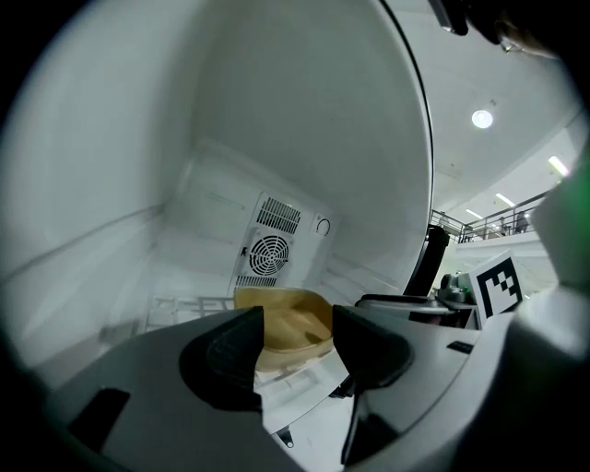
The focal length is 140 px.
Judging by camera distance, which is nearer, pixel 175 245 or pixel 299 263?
pixel 175 245

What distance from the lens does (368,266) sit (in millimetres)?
288

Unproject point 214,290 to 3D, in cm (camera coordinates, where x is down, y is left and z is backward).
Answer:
(9.1, 14.3, -21.0)

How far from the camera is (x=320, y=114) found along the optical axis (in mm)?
74

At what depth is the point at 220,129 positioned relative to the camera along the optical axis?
11.3 cm

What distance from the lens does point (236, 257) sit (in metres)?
0.223

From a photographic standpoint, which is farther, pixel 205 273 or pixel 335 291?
pixel 335 291

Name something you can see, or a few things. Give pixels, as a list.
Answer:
- tan container [296, 323]

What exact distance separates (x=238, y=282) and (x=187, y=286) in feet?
0.285

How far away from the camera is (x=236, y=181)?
188 mm

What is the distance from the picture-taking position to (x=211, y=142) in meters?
0.142

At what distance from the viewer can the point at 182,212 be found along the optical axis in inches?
6.05

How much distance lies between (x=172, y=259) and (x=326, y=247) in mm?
323

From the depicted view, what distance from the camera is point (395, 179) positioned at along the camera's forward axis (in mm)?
112

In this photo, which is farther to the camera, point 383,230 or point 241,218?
point 383,230

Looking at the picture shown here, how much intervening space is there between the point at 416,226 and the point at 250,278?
30.8cm

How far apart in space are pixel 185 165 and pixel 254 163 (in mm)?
96

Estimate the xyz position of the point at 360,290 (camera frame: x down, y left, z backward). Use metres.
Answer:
(0.118, -0.141, -0.285)
